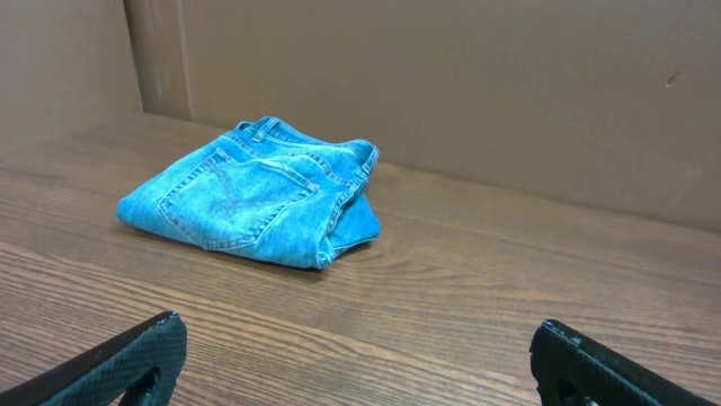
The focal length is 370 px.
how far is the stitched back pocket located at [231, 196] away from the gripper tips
32.5 centimeters
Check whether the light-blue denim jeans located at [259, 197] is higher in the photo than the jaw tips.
yes
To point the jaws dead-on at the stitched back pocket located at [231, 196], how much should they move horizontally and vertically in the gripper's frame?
13.8 centimeters to the left and 9.1 centimeters down
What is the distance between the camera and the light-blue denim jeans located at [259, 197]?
39.8 centimeters
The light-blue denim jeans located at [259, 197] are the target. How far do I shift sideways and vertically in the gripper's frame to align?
11.1 centimeters to the left and 9.7 centimeters down
